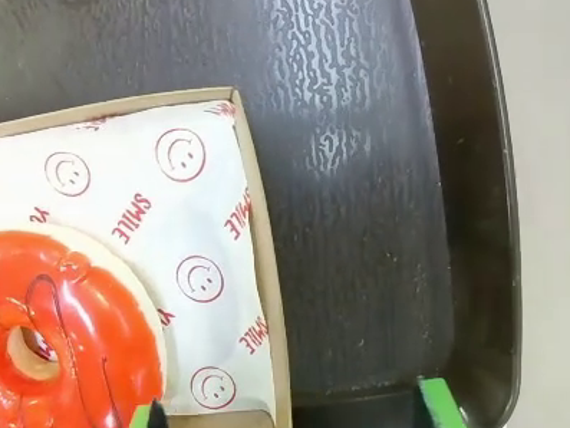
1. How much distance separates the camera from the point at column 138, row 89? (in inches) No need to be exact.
8 in
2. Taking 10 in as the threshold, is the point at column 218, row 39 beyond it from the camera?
no
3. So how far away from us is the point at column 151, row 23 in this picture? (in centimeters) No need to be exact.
20 cm
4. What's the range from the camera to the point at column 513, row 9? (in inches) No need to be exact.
14 in
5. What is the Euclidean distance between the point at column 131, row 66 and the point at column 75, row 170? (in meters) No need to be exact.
0.05 m
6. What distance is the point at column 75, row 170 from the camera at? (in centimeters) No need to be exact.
17 cm
